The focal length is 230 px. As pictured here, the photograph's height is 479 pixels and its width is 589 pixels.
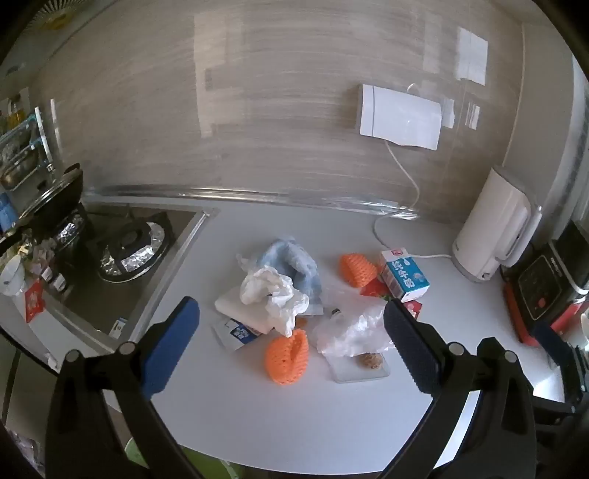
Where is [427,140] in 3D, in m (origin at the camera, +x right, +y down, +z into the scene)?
(0.297, -0.216, 0.391)

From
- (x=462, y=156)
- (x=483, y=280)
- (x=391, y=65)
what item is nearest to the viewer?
(x=391, y=65)

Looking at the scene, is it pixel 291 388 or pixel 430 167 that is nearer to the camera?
pixel 291 388

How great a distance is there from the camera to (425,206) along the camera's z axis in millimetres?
554

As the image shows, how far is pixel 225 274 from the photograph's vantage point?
1.397 ft

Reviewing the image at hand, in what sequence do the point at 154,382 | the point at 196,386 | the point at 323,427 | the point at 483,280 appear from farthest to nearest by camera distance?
the point at 483,280 > the point at 196,386 > the point at 323,427 > the point at 154,382

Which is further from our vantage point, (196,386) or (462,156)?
(462,156)

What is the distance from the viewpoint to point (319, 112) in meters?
0.44

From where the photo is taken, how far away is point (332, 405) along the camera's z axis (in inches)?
9.83

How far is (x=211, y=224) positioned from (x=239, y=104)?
0.988 ft

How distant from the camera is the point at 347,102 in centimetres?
41.7

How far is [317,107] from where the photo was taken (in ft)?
1.43

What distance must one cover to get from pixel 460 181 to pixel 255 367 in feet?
2.13

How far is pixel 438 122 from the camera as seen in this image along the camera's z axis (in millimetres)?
363

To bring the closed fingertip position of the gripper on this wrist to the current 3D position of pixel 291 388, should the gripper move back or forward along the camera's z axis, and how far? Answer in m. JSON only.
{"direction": "forward", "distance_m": 0.139}

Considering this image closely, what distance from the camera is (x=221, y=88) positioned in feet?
1.39

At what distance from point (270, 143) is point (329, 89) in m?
0.19

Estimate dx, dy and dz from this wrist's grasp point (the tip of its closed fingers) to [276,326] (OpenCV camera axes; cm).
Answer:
(-1.9, 8.0, 15.4)

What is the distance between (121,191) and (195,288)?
581 mm

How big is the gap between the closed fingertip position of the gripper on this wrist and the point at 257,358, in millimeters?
228

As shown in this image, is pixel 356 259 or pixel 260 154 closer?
pixel 356 259

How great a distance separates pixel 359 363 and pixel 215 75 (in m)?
0.64

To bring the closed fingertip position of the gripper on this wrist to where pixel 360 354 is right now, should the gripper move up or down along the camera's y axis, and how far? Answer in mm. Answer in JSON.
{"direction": "down", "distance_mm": 125}

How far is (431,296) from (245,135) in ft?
1.82

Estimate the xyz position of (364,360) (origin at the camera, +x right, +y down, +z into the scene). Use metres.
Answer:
(0.108, 0.175, 0.285)

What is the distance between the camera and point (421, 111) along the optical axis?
361mm

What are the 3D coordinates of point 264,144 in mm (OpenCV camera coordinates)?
(-62, -231, 514)
